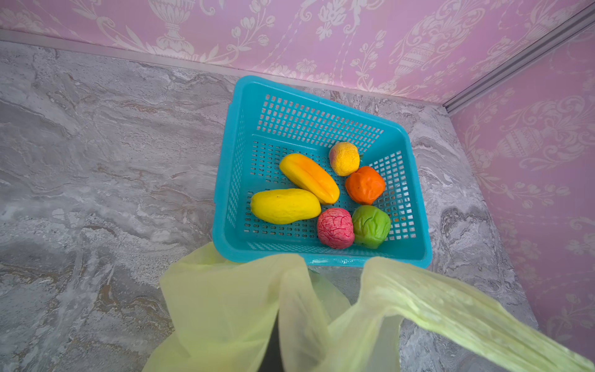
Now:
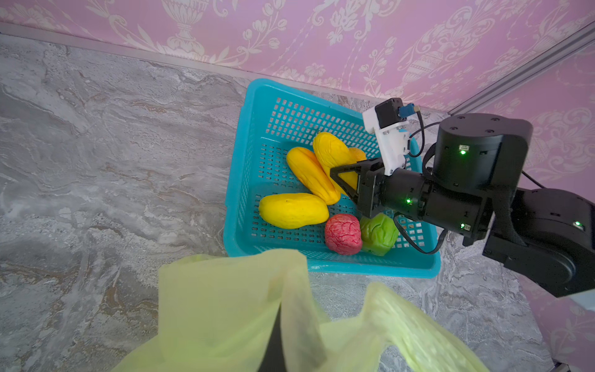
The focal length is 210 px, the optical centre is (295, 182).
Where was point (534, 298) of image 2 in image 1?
[530, 287]
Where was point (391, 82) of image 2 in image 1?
[383, 76]
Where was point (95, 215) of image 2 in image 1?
[88, 216]
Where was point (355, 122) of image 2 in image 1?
[346, 117]
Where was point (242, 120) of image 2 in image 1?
[230, 118]
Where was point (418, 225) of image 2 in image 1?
[410, 217]
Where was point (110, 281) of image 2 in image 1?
[105, 279]
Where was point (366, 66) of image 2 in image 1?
[358, 61]
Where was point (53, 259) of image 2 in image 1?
[47, 258]
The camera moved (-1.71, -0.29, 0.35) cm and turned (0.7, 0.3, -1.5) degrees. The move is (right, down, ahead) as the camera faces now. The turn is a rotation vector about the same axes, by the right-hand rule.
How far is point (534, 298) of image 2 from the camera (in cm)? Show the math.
Match in image 1: (530, 287)
Lens distortion: small, but non-square pixels can throw off triangulation
Depth by eye ≈ 59.0 cm
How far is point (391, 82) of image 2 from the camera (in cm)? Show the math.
Match in image 1: (383, 76)
Lens distortion: small, but non-square pixels can throw off triangulation
Depth by eye ≈ 58.3 cm
